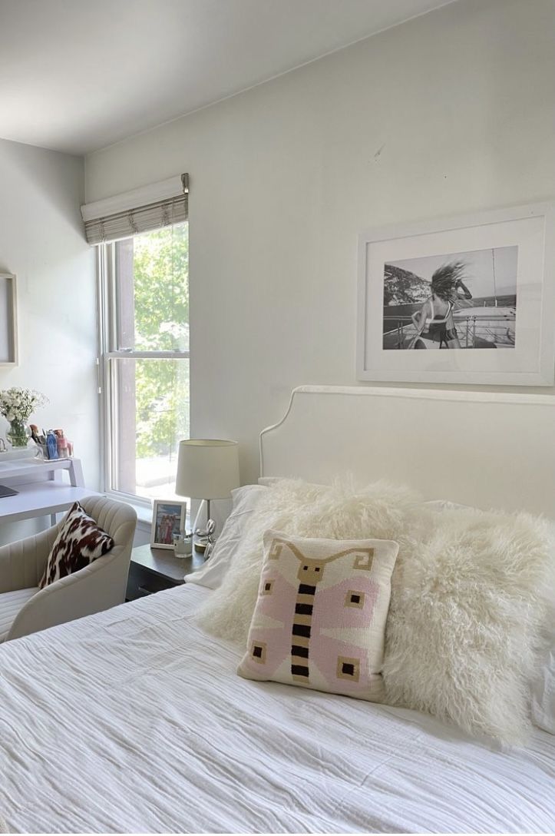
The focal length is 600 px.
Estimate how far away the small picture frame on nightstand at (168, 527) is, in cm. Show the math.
Endpoints: (168, 500), (168, 549)
True size ≈ 22.8 cm
Apparent size = 549 − 500 = 49 px
Depth = focal length × true size / apparent size = 600 × 22.8 / 49 = 279.2 cm
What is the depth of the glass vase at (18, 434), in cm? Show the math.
Endpoints: (16, 418), (16, 447)
True size ≈ 15.1 cm
Apparent size = 447 − 418 = 29 px
Depth = focal length × true size / apparent size = 600 × 15.1 / 29 = 312.4 cm
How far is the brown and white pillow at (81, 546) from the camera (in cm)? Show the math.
Endpoints: (39, 589), (102, 529)
True size ≈ 34.1 cm
Apparent size = √((102 − 39)² + (589 − 529)²) = 87 px
Depth = focal length × true size / apparent size = 600 × 34.1 / 87 = 235.2 cm
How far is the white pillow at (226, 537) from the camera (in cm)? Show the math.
Endpoints: (257, 484), (199, 585)
True size ≈ 42.8 cm
Apparent size = √((257 − 199)² + (585 − 484)²) = 116 px
Depth = focal length × true size / apparent size = 600 × 42.8 / 116 = 221.4 cm
